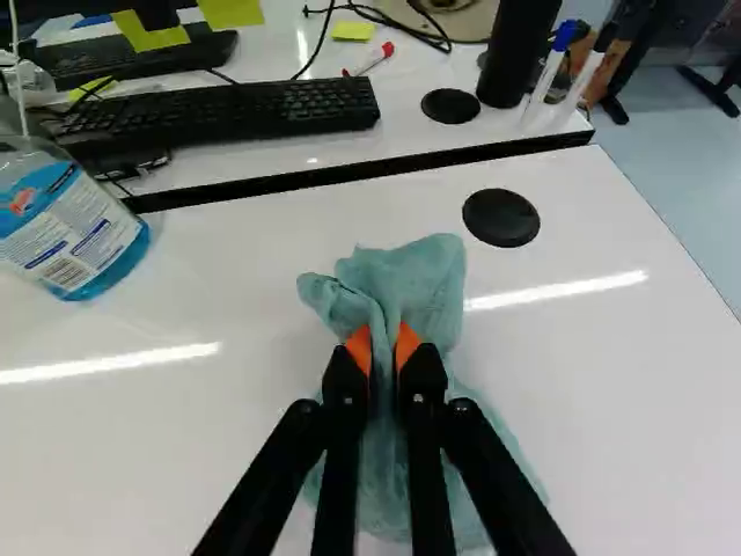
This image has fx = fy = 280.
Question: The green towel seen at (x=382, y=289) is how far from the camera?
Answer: around 15.3 centimetres

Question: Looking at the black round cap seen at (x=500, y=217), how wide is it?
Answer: around 8.9 centimetres

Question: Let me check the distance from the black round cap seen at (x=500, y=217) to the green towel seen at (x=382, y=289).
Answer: around 23.9 centimetres

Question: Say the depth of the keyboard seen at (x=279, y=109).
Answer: around 37.5 centimetres

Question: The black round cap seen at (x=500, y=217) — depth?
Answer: around 32.7 centimetres

